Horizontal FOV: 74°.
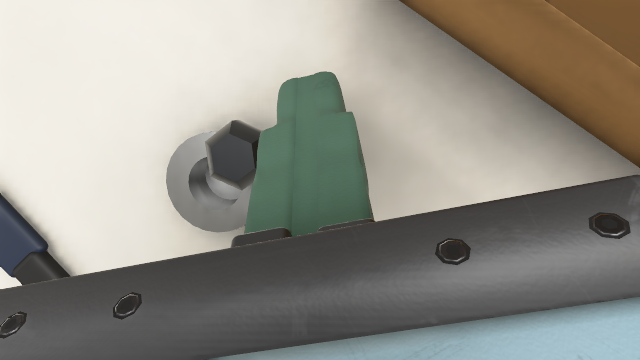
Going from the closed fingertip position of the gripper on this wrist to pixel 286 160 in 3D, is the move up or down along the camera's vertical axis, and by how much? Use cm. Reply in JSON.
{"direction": "down", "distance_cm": 2.3}

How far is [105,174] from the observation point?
226 mm

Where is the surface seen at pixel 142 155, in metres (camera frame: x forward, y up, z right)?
(0.222, 0.013, -0.093)

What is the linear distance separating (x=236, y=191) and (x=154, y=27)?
0.299ft

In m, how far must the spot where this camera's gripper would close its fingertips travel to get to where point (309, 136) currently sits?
0.039

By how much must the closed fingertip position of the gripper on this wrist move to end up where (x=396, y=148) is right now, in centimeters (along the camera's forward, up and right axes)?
(5.8, -1.3, 4.0)

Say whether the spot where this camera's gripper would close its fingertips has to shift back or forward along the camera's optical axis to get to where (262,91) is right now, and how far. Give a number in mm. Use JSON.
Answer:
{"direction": "forward", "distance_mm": 60}

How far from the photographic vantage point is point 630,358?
4.4cm

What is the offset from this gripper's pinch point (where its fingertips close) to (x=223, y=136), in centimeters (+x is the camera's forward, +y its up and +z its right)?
(2.3, -1.1, -3.7)

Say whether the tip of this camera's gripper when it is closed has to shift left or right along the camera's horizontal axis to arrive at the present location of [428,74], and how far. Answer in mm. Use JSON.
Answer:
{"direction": "right", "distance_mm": 54}

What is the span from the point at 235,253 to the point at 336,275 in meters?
0.018

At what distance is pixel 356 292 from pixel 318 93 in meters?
0.084

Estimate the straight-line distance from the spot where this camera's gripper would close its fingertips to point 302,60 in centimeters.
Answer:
6.3

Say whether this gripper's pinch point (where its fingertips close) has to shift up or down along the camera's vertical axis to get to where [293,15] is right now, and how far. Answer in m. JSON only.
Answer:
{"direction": "up", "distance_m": 0.050}

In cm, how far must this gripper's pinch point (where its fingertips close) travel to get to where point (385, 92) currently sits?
6.5

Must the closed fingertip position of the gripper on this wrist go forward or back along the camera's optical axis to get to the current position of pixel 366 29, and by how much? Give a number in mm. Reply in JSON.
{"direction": "forward", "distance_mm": 50}

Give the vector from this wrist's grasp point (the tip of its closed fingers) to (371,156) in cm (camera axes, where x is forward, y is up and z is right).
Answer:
(6.0, -1.7, 2.8)

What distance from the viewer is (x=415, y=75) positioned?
7.92 inches

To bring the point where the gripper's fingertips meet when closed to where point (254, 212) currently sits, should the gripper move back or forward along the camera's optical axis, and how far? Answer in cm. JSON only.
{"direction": "back", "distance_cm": 5.5}

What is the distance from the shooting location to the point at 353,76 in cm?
20.4
